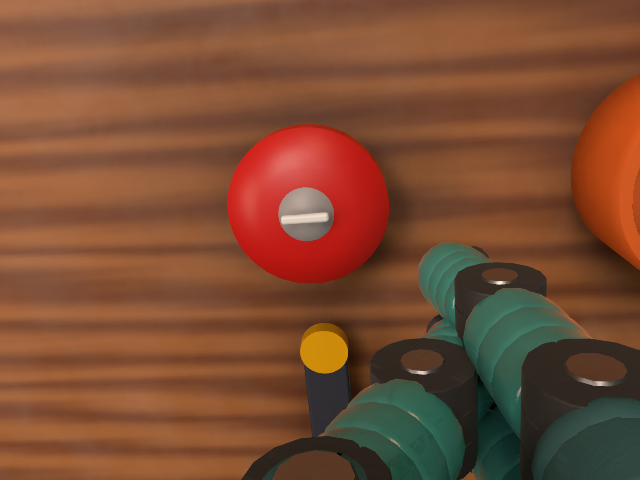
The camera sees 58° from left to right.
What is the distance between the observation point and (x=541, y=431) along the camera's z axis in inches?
2.81

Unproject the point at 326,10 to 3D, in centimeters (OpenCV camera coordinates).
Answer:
(0.3, -12.0, 30.1)

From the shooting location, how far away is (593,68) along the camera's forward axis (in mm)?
304

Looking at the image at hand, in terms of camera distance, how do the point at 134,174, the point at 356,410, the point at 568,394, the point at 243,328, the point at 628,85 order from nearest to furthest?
the point at 568,394
the point at 356,410
the point at 628,85
the point at 134,174
the point at 243,328

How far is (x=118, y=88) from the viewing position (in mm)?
320

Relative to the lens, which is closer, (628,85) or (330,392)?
(628,85)

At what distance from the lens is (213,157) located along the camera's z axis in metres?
0.329

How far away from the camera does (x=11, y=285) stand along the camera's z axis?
36.2cm

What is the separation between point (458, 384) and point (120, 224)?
292 millimetres

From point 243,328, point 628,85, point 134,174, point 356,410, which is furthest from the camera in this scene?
point 243,328

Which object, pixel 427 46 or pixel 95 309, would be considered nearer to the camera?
pixel 427 46

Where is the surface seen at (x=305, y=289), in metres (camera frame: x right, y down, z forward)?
(-0.009, 0.030, 0.353)

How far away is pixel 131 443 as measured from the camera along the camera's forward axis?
39.6 centimetres

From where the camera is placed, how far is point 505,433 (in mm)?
100

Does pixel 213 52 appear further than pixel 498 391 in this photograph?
Yes

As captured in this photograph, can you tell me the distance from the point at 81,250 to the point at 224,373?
11.8 cm

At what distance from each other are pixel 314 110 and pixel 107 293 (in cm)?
17.2

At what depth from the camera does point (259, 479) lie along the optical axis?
0.074 meters

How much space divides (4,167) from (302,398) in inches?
9.05

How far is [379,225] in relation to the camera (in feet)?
0.973

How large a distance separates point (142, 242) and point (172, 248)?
18 mm

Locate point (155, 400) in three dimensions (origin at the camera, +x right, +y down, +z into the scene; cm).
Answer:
(-10.9, 10.7, 38.4)

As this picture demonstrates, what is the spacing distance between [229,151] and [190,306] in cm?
10.2
